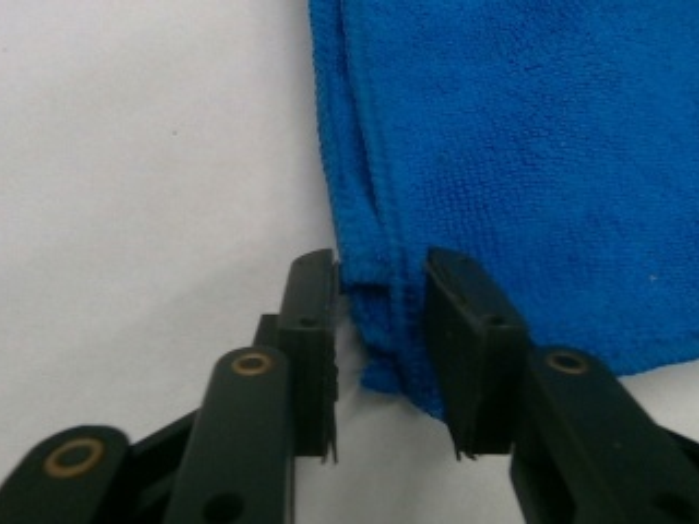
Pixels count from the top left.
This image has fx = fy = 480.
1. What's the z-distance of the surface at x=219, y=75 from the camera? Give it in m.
0.137
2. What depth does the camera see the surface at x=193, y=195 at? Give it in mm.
123
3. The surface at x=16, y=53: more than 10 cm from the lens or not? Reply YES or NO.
YES
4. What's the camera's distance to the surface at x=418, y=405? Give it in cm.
10.6
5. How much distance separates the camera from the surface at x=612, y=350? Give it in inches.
4.2
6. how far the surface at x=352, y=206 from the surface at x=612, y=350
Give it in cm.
6.5
